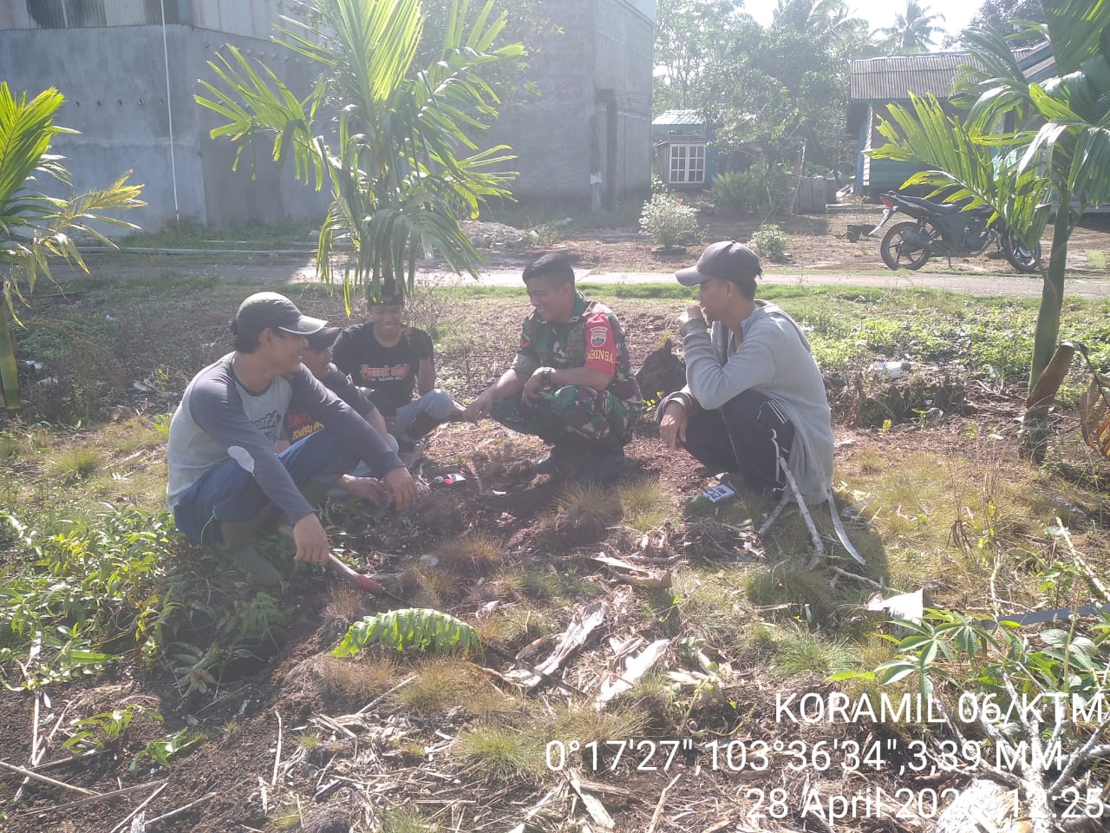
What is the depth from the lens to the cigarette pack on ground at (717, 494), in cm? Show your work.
Edge pixels: (705, 498), (733, 487)
Physical size parallel to the image plane ≈ 14.3 cm
Apparent size = √((733 − 705)² + (498 − 487)²) = 30 px
Focal length ≈ 820 px
Distance from the camera = focal length × physical size ÷ apparent size = 820 × 14.3 ÷ 30 = 390.9 cm
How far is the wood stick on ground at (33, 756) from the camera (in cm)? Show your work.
Edge pixels: (40, 694), (19, 799)
Physical size parallel to the image plane ≈ 33.2 cm
Apparent size = √((40 − 19)² + (799 − 694)²) = 107 px
Distance from the camera = focal length × physical size ÷ apparent size = 820 × 33.2 ÷ 107 = 254.4 cm
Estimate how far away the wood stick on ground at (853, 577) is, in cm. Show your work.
Edge pixels: (829, 567), (883, 588)
Physical size parallel to the image plane ≈ 21.9 cm
Apparent size = √((883 − 829)² + (588 − 567)²) = 58 px
Distance from the camera = focal length × physical size ÷ apparent size = 820 × 21.9 ÷ 58 = 309.6 cm
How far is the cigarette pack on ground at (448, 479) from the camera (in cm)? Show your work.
Edge pixels: (434, 481), (465, 477)
Physical size parallel to the image plane ≈ 17.1 cm
Apparent size = √((465 − 434)² + (481 − 477)²) = 31 px
Distance from the camera = focal length × physical size ÷ apparent size = 820 × 17.1 ÷ 31 = 452.3 cm
